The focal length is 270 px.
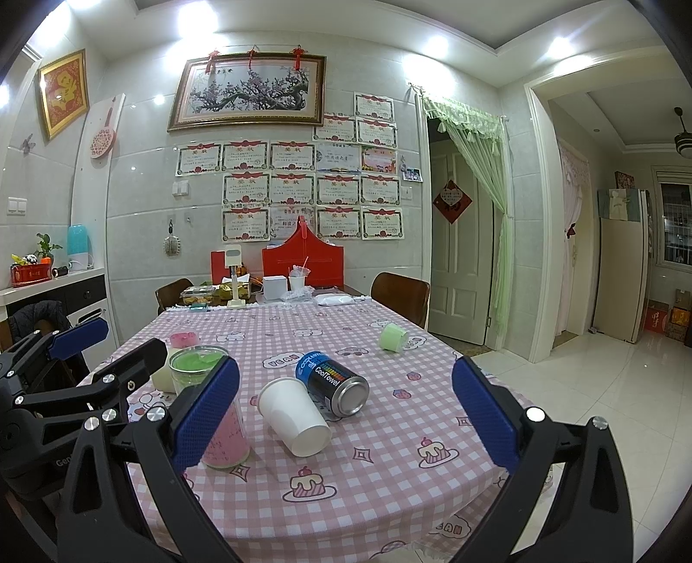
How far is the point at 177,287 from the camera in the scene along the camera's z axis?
107.7cm

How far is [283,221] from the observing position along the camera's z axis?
1.458 meters

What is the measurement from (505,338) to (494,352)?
0.553 ft

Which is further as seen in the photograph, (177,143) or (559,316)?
(559,316)

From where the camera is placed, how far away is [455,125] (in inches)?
64.11

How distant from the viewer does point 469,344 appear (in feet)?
7.574

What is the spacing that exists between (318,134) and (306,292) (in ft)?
3.294

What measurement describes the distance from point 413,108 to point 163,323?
76.06 inches

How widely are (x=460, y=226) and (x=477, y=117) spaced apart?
1.028 meters

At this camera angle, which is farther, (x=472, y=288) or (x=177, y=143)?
(x=472, y=288)

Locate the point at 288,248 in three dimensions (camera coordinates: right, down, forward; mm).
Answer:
(-276, -170, 1288)

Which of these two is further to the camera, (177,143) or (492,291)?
(492,291)

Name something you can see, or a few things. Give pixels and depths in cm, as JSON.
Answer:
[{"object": "small green cup", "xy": [392, 337], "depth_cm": 55.1}, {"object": "jar", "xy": [231, 436], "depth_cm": 22.8}, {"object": "black CoolTowel can", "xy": [333, 381], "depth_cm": 34.0}]

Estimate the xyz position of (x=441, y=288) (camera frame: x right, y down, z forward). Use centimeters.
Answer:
(96.7, 5.1, 254.2)

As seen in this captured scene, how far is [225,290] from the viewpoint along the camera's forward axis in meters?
1.042

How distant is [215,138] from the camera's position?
126.3 centimetres

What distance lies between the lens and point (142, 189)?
1.180 meters

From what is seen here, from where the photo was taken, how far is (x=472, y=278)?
227.4 centimetres
